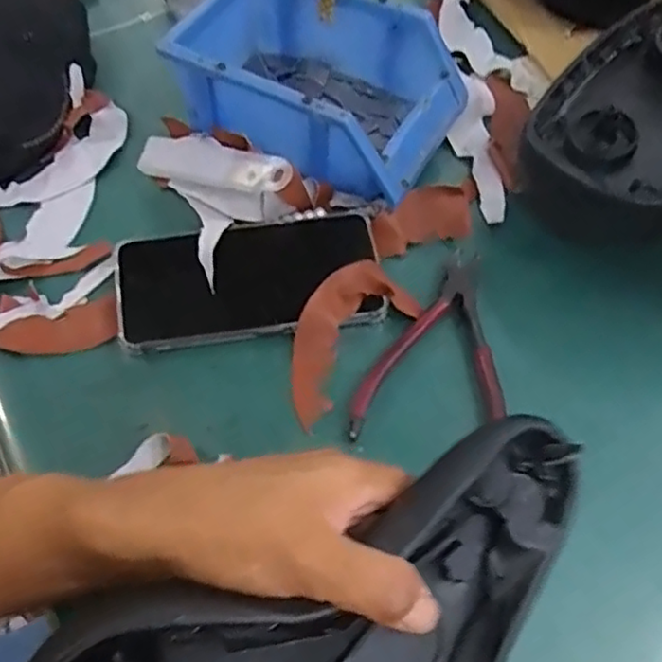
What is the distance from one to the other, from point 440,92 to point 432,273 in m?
0.13

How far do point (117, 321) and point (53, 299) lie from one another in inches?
1.90

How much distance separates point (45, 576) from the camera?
230 mm

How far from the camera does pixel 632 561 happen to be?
341 millimetres

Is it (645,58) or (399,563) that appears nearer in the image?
(399,563)

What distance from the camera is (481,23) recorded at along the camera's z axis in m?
0.57

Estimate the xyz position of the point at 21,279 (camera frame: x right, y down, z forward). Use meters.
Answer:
(-0.203, -0.033, 0.423)

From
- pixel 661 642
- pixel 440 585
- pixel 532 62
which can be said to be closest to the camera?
pixel 440 585

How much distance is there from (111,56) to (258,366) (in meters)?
0.32

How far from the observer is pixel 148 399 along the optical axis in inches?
16.13

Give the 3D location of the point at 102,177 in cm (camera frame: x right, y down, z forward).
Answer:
(-16.6, -11.0, 47.9)

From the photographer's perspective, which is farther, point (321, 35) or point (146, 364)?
point (321, 35)

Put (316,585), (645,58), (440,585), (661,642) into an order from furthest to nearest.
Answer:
(645,58) > (661,642) > (440,585) > (316,585)

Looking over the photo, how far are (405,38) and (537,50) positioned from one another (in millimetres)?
144

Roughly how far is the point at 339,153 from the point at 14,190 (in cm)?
23.3

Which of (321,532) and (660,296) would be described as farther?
(660,296)

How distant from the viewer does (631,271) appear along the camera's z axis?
43.8 cm

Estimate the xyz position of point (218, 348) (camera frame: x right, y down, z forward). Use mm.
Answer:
(-70, 12, 402)

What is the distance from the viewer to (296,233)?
433mm

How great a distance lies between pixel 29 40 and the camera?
0.53 meters

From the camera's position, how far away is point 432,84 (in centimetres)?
47.4

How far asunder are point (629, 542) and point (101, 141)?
440 mm

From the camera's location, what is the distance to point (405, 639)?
0.744 ft
